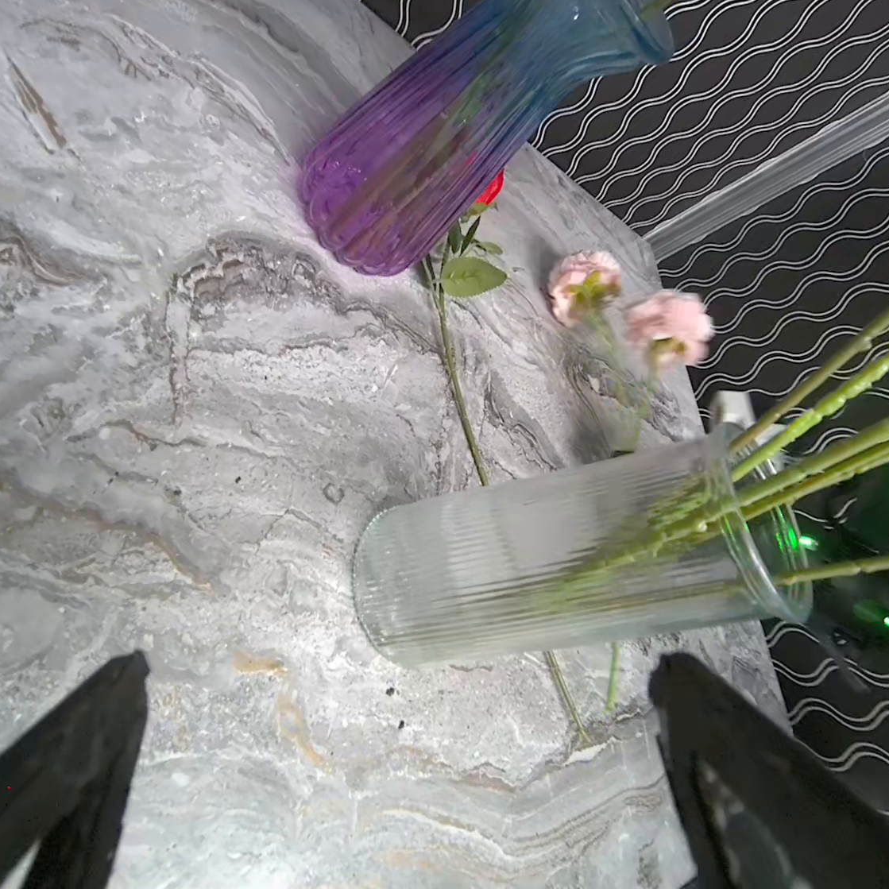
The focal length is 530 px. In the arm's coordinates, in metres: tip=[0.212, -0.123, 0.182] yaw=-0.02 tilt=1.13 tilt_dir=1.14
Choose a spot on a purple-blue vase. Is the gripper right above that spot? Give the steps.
Purple-blue vase: pixel (415, 148)
Where the gripper would land: (110, 698)
Gap right in the image ≈ 0.074 m
Gap up in the image ≈ 0.263 m
Image right, in the arm's axes = (cos(yaw), sin(yaw)) = (cos(-0.02), sin(-0.02)) = (1.000, -0.020)
Image up, in the arm's axes = (-sin(yaw), cos(yaw)) = (0.020, 1.000)
Move = gap right × image right + gap up × image up = 0.074 × (1.000, -0.020) + 0.263 × (0.020, 1.000) = (0.079, 0.262) m
Target = tip + move = (0.212, -0.123) + (0.079, 0.262) = (0.291, 0.139) m
Distance to move = √(0.079² + 0.262²) = 0.274 m
Lined up (within 0.02 m)? 0.274 ≥ 0.02, so no
